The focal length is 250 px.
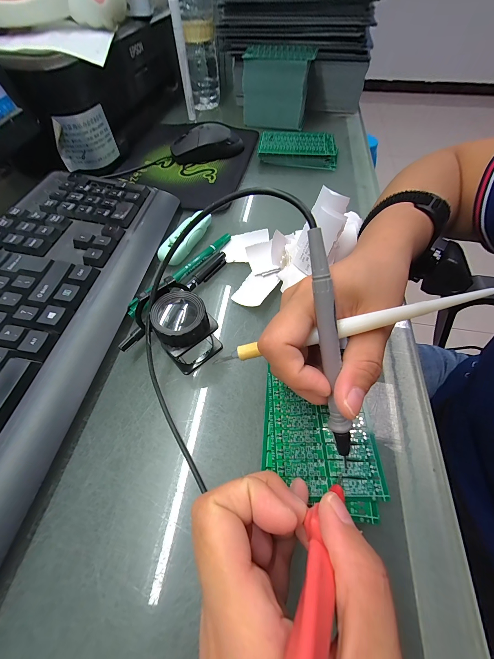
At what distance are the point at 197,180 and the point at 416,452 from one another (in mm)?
410

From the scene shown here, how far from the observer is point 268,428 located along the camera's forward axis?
0.173 metres

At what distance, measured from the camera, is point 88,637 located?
0.130m

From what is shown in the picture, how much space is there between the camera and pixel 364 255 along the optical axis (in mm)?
161

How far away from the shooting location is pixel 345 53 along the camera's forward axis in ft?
1.418

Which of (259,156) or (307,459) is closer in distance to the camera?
(307,459)

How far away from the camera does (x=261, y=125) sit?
0.466m

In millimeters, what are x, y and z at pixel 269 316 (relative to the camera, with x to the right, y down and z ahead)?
(21, -13, 236)

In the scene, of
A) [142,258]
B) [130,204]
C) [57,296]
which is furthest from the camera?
[130,204]

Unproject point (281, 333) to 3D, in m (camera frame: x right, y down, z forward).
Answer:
(0.018, 0.002, 0.127)

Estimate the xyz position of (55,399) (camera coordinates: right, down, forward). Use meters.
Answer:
(-0.139, 0.050, 0.180)

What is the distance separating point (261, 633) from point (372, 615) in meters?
0.038

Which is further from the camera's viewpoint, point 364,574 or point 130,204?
point 130,204

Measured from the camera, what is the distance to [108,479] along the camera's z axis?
166 millimetres

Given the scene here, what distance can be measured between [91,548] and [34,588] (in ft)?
0.104

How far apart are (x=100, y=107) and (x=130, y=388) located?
38.3 cm

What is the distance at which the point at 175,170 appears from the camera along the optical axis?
0.383 m

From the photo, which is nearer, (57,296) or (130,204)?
(57,296)

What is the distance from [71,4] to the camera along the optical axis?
0.318 meters

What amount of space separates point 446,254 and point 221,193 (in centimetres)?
27.3

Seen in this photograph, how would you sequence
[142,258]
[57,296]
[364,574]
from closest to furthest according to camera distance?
[364,574] → [57,296] → [142,258]

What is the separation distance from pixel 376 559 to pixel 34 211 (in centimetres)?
38.3

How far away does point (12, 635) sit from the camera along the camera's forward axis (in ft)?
0.425
